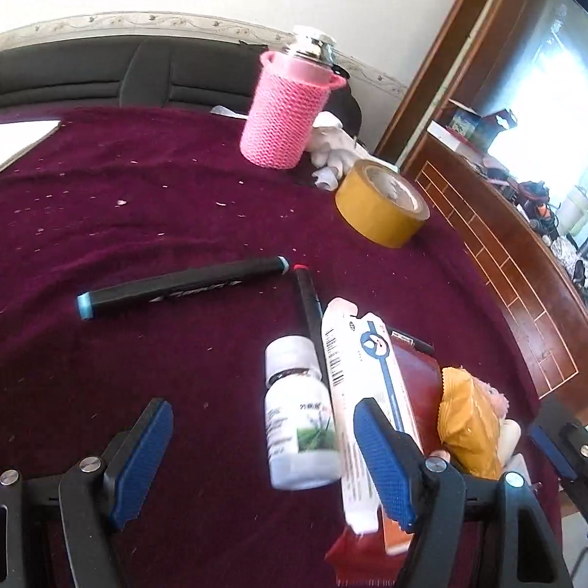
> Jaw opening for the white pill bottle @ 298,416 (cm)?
That'd be about 3.3 cm.
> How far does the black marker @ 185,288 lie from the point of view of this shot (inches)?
Roughly 7.0 in from the viewpoint.
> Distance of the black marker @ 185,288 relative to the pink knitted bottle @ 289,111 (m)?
Close to 0.237 m.
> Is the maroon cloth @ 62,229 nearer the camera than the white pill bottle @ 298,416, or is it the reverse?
The white pill bottle is nearer the lens.
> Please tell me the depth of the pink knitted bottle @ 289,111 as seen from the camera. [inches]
Approximately 10.4 in.
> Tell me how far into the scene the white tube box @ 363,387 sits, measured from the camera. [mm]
Somewhere near 148 mm.
